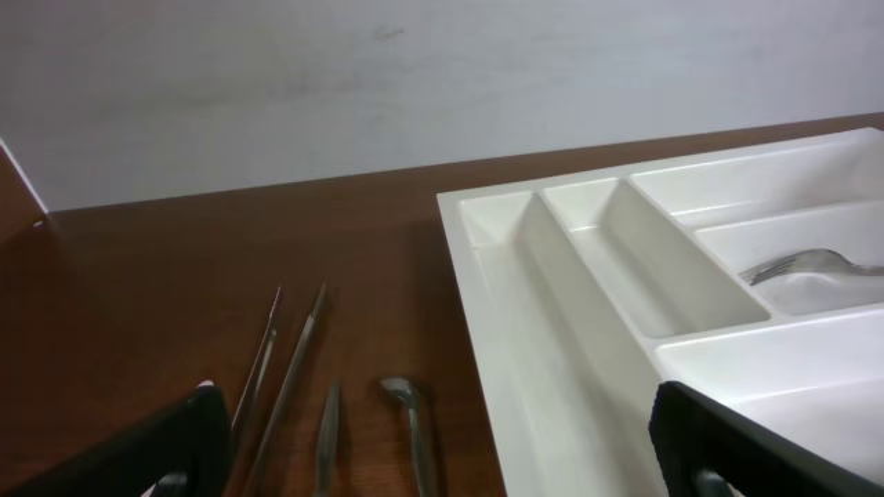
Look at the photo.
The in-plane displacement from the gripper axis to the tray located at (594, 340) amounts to 10.3 centimeters to the right and 11.7 centimeters down.
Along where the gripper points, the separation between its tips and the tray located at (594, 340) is 17.5 centimeters.
